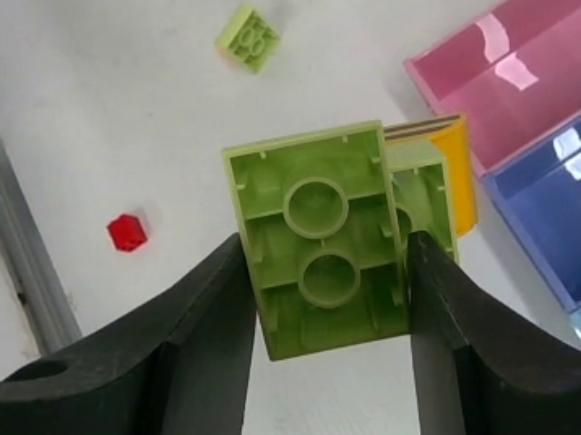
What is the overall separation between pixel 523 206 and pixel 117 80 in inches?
11.94

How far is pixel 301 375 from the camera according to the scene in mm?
398

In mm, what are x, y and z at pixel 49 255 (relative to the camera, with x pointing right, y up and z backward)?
(-171, -26, -479)

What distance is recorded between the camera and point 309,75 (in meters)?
0.425

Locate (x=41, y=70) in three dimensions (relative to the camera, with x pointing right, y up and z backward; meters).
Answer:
(-0.192, 0.114, -0.508)

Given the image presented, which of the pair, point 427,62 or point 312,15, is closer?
point 427,62

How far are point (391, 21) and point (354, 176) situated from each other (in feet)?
1.015

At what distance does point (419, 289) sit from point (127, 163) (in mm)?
384

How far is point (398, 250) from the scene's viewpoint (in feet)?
0.437

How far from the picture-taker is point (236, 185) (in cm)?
12.9

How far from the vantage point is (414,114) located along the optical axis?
394 mm

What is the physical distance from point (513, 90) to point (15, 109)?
373 millimetres

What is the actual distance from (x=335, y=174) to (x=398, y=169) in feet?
0.074

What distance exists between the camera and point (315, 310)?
0.455 ft

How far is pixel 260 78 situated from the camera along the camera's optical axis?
1.437 feet

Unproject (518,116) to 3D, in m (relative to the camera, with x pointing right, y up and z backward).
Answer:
(0.136, 0.060, -0.368)

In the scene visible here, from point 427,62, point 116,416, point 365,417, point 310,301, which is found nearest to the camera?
point 116,416

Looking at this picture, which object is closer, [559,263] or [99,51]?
[559,263]

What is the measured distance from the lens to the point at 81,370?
0.078 meters

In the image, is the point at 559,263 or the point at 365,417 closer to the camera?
the point at 559,263

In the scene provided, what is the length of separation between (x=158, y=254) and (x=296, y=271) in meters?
0.324

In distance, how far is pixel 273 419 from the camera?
1.315 ft

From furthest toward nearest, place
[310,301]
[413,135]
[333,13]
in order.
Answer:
[333,13]
[413,135]
[310,301]
